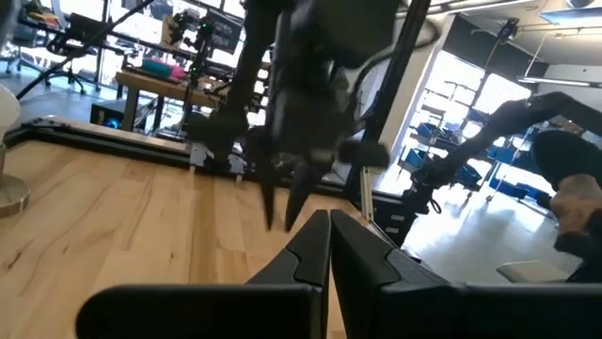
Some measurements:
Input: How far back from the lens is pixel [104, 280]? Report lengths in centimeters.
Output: 33.1 cm
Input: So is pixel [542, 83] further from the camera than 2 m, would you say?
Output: Yep
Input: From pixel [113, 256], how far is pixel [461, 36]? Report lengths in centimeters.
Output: 531.6 cm
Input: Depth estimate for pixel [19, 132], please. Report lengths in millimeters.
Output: 569 mm
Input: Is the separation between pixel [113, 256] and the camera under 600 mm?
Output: Yep
